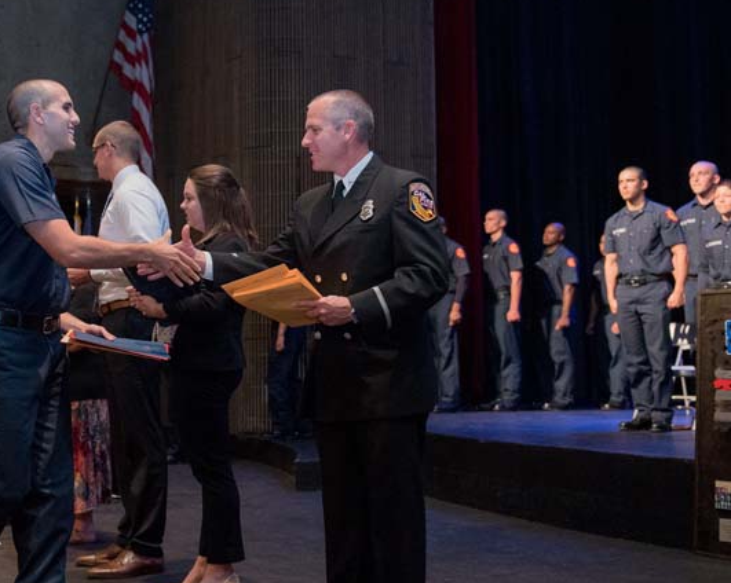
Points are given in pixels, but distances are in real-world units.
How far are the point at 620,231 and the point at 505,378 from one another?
3.24m

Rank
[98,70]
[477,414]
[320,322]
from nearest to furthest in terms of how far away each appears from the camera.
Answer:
[320,322]
[477,414]
[98,70]

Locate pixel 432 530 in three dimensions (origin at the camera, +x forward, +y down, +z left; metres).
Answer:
(5.41, 1.16, -0.33)

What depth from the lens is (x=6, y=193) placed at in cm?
297

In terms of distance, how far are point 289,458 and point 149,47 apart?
4.29 m

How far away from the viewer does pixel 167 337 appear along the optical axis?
4.05 metres

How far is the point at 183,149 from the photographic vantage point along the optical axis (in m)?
9.87

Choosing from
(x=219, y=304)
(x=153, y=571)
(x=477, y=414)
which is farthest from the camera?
(x=477, y=414)

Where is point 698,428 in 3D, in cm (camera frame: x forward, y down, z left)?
(481, 59, -142)

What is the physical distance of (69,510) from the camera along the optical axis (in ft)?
10.1

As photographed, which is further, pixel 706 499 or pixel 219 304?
pixel 706 499

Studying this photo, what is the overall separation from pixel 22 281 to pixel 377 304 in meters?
0.98

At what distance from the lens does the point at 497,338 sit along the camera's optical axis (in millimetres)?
10167

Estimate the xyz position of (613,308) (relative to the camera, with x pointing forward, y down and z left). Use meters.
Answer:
(7.31, 0.11, -1.62)

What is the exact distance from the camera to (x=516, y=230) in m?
11.6

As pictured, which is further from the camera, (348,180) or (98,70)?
(98,70)

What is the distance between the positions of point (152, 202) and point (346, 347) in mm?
1342

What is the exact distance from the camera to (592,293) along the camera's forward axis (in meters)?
11.2

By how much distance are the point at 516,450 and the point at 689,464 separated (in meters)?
1.15

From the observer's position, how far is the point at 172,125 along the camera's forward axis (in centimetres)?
1016

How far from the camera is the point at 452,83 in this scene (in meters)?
10.7

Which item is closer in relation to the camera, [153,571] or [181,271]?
[181,271]

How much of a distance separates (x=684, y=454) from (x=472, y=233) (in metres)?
5.73
